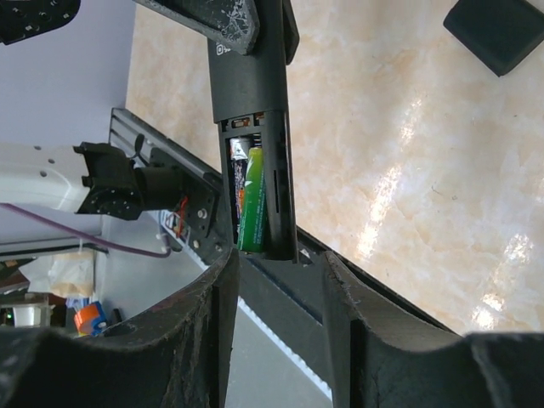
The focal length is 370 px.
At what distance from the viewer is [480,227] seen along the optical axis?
0.25m

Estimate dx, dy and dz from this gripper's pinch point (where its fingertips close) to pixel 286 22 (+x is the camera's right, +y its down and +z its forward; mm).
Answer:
(3, -96, 2)

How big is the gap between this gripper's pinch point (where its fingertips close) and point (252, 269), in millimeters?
296

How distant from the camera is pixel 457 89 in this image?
0.26 m

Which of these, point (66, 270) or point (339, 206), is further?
point (66, 270)

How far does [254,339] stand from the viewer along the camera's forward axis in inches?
17.52

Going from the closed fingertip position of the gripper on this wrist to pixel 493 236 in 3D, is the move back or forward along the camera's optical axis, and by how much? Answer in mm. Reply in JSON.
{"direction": "forward", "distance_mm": 99}

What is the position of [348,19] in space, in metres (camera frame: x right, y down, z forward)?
(0.069, -0.165, 0.327)

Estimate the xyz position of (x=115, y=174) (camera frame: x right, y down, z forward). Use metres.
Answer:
(-0.191, -0.036, 0.458)

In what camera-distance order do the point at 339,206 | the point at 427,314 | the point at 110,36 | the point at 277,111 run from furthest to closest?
the point at 110,36 → the point at 339,206 → the point at 427,314 → the point at 277,111

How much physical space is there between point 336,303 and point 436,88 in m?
0.23

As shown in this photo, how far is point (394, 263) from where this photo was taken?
1.004ft

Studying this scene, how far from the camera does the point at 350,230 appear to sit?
338mm

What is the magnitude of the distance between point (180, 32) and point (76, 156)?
24.4 cm

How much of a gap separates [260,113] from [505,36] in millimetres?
188

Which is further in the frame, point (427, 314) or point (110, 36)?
point (110, 36)

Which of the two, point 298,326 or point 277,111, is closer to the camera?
point 277,111

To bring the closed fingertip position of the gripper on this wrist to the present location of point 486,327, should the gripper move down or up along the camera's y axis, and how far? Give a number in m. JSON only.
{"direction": "down", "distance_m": 0.067}

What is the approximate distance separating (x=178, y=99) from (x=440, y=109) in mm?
404

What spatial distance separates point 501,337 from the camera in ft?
0.11

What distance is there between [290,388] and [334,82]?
12.77 inches

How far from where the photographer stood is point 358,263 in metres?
0.33

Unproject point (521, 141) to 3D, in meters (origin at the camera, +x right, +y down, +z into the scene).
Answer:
(0.164, -0.041, 0.232)

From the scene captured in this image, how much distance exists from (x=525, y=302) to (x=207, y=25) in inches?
9.96

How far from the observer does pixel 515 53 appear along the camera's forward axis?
223mm

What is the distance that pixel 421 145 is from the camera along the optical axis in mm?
283

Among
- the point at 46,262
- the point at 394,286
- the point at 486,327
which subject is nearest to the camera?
the point at 486,327
